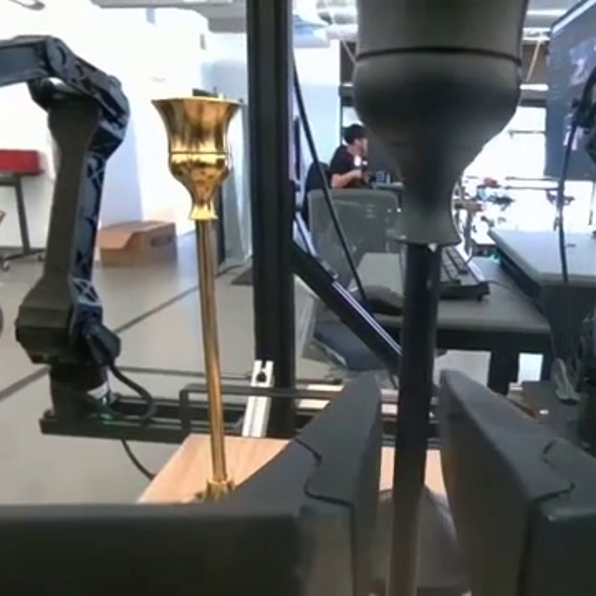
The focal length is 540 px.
1. how far is the cup at 439,67 off the gripper line vertically in the hand cam
6.0 cm up
